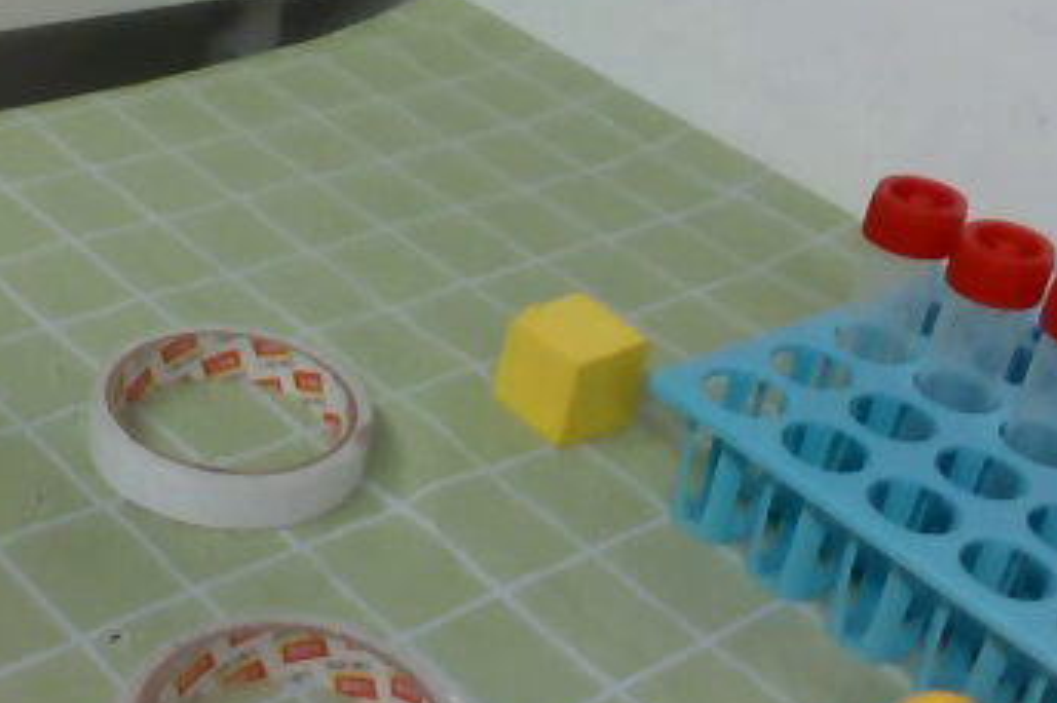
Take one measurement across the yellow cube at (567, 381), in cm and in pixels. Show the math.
Real size ≈ 5.3 cm
Edge pixels: (551, 438), (591, 299)
Size in pixels = √((591 − 551)² + (438 − 299)²) = 145 px
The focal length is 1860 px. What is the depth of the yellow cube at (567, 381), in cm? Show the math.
Distance from the camera = focal length × real size / size in pixels = 1860 × 5.3 / 145 = 68.0 cm
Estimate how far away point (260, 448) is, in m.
0.633
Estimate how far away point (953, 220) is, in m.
0.581
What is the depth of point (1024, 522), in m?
0.536
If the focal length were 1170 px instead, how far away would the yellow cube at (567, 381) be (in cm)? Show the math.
Distance from the camera = focal length × real size / size in pixels = 1170 × 5.3 / 145 = 42.8 cm
